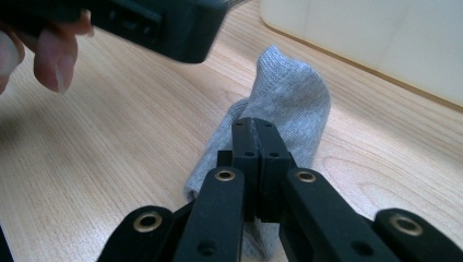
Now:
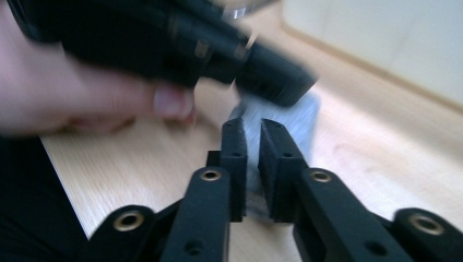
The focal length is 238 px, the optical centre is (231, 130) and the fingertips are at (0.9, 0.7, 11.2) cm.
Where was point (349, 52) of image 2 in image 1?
[336, 49]
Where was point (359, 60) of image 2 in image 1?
[347, 57]
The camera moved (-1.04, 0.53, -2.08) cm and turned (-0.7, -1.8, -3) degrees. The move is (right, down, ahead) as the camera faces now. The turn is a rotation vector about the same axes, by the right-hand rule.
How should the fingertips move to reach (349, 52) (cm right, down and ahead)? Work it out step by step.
Match in image 1: (336, 49)
Lens distortion: small
Without the rotation = (336, 49) rotated by (0.7, 1.8, 3) degrees = (350, 50)
Parallax in y = 50 - 52 = -2 px, too small to triangulate
Depth ≈ 18.9 cm
Right of the camera = (x - centre x) * depth / focal length = (349 - 231) * 18.9 / 238 = 9.4 cm
Down from the camera = (y - centre y) * depth / focal length = (52 - 130) * 18.9 / 238 = -6.2 cm
From the fingertips = (right, down, depth) - fingertips = (9.4, -6.2, 18.9) - (0.9, 0.7, 11.2) = (8.5, -6.9, 7.7) cm
Between the fingers? no
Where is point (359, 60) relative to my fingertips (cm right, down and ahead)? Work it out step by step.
Match in image 1: (347, 57)
Lens distortion: small
Without the rotation = (347, 57) rotated by (0.7, 1.8, 3) degrees = (361, 59)
Parallax in x = 361 - 359 = 2 px, too small to triangulate
Depth ≈ 18.7 cm
Right of the camera ≈ 10.2 cm
Down from the camera ≈ -5.6 cm
From the fingertips = (right, down, depth) - fingertips = (10.2, -5.6, 18.7) - (0.9, 0.7, 11.2) = (9.3, -6.3, 7.5) cm
Between the fingers? no
